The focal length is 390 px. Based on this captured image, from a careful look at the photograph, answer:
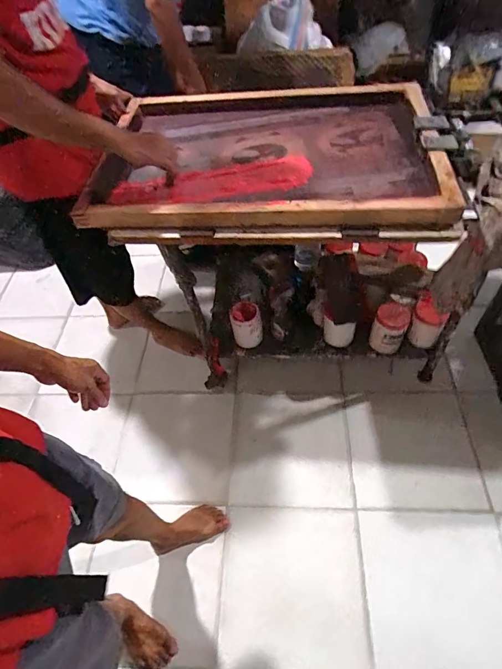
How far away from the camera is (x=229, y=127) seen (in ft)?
3.896

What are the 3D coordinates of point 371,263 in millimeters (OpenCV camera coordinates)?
(426, -250, 1376)

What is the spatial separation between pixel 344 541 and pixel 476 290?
83.0 cm

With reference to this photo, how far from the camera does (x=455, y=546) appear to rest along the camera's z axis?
1.128 meters

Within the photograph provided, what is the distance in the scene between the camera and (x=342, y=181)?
992 mm

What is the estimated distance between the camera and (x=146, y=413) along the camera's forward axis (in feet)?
4.864

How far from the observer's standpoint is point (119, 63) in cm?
175.6

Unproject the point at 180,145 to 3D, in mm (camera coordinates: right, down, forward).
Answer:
(-213, -571, 1174)

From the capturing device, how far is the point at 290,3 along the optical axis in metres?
2.099

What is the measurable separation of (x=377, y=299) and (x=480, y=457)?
24.27 inches

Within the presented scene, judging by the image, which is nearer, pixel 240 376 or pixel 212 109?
pixel 212 109

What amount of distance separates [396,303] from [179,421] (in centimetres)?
87.6

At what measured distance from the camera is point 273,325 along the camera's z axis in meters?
1.439

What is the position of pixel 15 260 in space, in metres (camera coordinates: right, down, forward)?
(-1.210, -0.383, 1.999)

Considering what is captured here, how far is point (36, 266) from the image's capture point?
78.28 inches

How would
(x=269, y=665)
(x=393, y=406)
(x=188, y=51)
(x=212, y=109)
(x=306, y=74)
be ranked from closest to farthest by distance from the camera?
(x=269, y=665), (x=212, y=109), (x=393, y=406), (x=188, y=51), (x=306, y=74)

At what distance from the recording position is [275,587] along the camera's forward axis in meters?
1.095

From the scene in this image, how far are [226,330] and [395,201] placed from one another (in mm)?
779

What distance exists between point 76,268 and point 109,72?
1.125 meters

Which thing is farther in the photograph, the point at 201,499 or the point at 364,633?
the point at 201,499

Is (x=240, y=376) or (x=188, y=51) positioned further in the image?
(x=188, y=51)

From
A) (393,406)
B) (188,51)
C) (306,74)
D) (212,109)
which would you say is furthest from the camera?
(306,74)

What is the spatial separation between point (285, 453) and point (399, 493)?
378 millimetres
